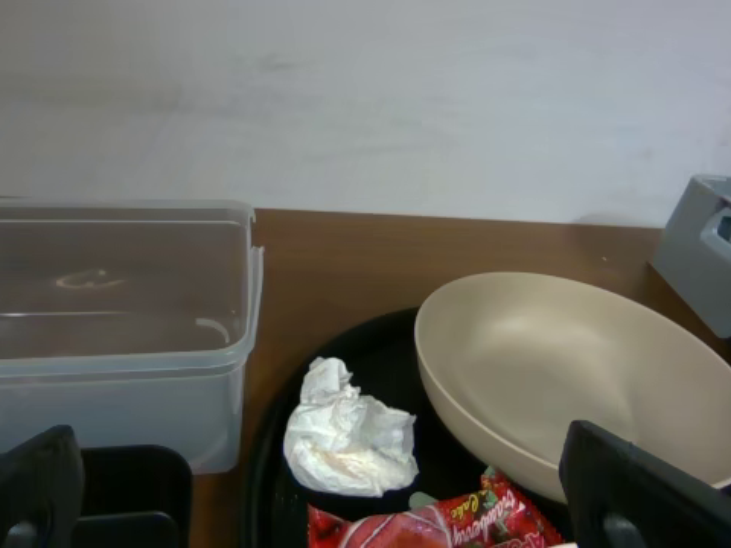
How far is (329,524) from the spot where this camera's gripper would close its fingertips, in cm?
15.7

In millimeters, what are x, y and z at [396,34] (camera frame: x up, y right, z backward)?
(260, 33, -538)

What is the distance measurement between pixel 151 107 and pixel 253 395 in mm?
383

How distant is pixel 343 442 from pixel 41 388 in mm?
159

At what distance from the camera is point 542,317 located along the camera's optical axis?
0.409m

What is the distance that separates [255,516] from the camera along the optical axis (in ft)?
0.813

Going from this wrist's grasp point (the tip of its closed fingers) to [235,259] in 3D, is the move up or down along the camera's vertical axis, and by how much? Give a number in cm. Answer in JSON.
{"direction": "up", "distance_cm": 4.5}

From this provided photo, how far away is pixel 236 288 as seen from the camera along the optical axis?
39.7cm

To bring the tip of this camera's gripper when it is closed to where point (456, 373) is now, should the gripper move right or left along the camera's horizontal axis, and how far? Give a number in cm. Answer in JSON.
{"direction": "right", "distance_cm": 7.3}

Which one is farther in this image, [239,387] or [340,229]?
[340,229]

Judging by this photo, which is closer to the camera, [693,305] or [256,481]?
[256,481]

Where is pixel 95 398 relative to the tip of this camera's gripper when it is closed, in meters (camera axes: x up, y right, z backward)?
(-0.023, -0.116, -0.122)

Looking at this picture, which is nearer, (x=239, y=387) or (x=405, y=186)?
(x=239, y=387)

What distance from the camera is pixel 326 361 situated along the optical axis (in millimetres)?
320

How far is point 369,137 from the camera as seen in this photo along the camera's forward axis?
0.592 m

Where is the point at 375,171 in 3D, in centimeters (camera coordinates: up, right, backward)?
(12.7, 1.1, -61.3)

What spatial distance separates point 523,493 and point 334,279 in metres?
0.272

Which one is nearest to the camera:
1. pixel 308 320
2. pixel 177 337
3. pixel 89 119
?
pixel 177 337

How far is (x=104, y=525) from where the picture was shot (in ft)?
0.792

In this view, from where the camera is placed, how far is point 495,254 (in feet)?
1.874

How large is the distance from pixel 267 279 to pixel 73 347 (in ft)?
0.592

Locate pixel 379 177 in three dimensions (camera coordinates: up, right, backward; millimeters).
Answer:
(120, 16, -617)

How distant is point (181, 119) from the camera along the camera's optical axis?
0.559m

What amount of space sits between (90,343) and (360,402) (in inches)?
8.57

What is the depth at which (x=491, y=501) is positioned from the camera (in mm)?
247

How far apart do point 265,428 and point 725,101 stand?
649 mm

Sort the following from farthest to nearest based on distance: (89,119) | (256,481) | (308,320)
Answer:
(89,119) > (308,320) > (256,481)
